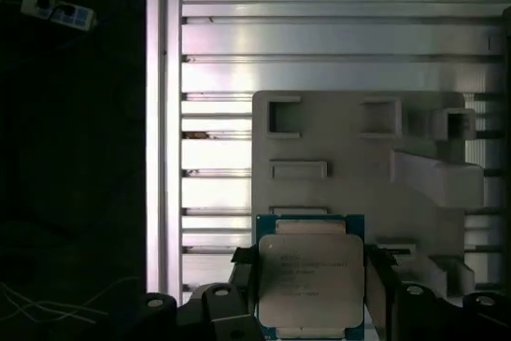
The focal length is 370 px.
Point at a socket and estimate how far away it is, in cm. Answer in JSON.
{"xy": [82, 19], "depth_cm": 117.0}
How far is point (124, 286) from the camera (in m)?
1.19
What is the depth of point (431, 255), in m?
0.38
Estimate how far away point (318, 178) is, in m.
0.37
